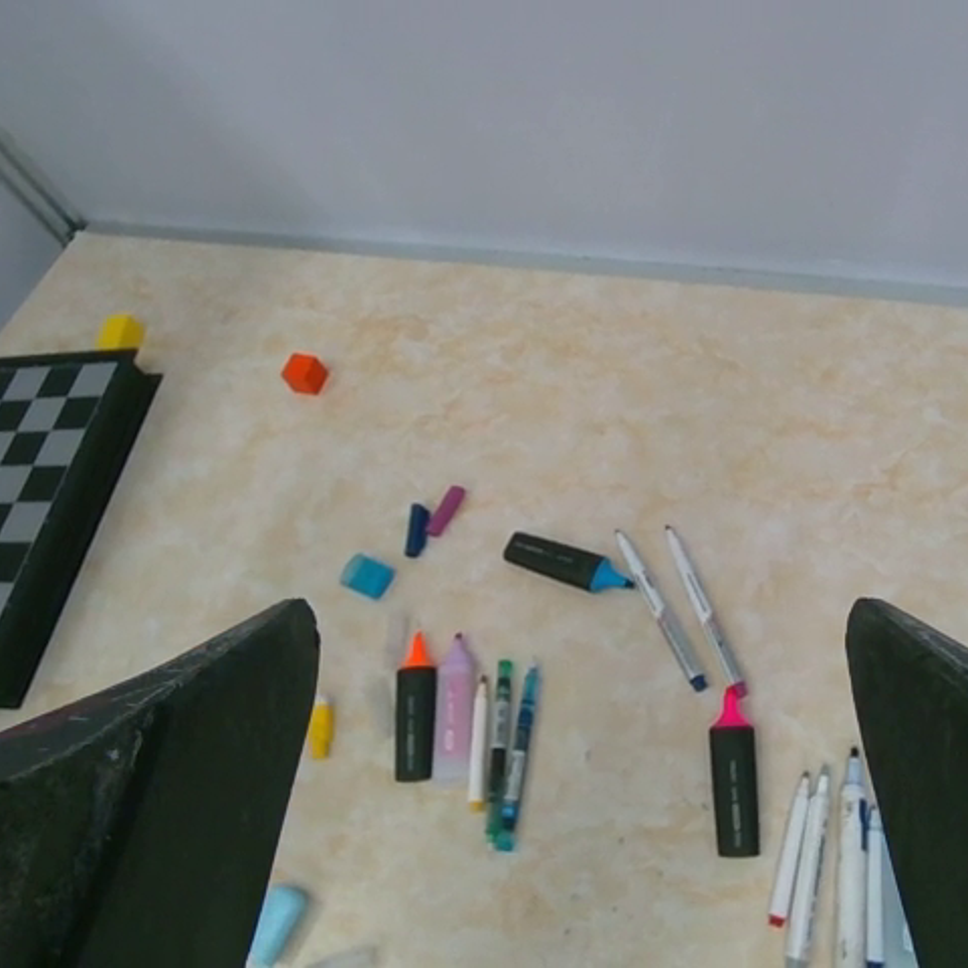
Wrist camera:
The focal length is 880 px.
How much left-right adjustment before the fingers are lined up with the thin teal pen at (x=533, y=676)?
45 mm to the left.
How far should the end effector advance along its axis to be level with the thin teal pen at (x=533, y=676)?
About 199 mm.
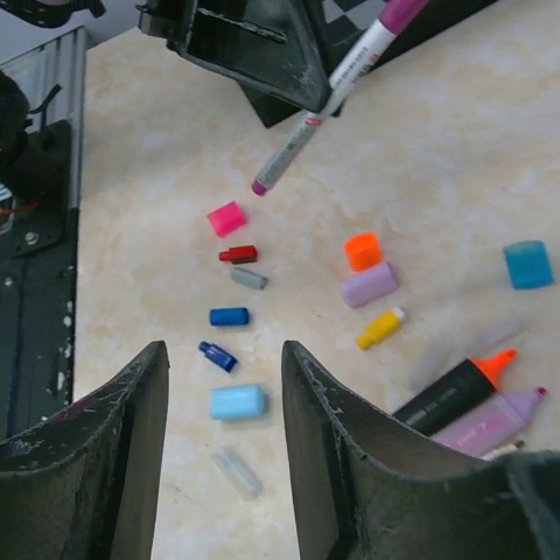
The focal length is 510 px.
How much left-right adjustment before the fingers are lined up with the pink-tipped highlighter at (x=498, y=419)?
165 mm to the right.
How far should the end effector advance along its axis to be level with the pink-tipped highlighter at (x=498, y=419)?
About 56 mm.
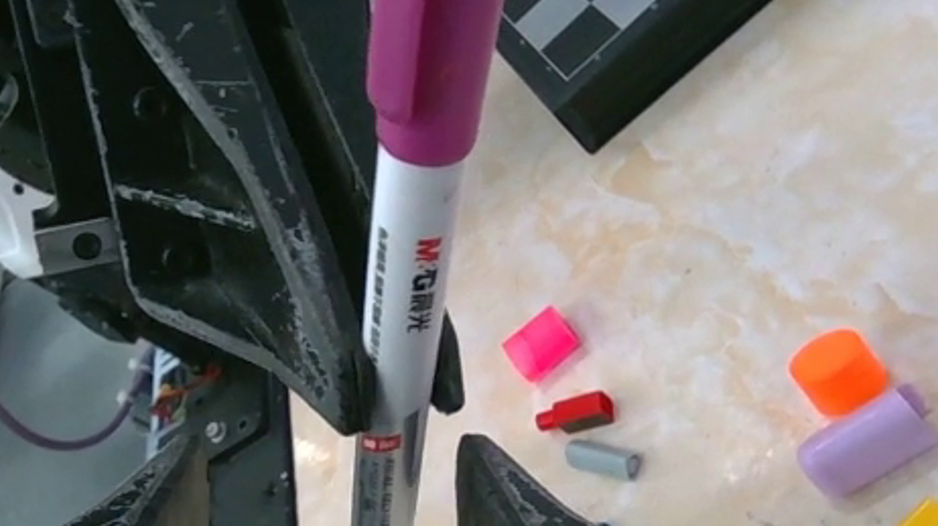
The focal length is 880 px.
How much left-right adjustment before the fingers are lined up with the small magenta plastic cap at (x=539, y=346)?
90 mm to the right.
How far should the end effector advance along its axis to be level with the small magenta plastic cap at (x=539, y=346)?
About 184 mm.
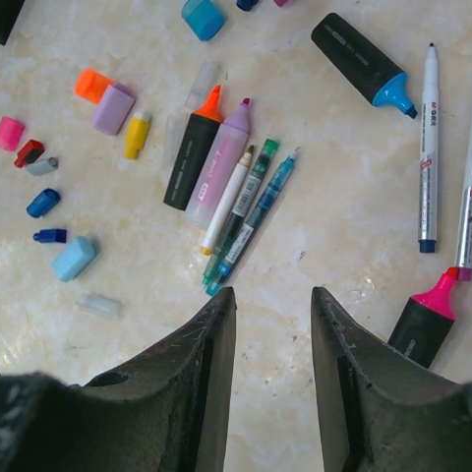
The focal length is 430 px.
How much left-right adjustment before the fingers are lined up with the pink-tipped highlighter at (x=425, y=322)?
83 mm to the right.
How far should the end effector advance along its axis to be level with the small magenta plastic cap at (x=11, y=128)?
About 287 mm.
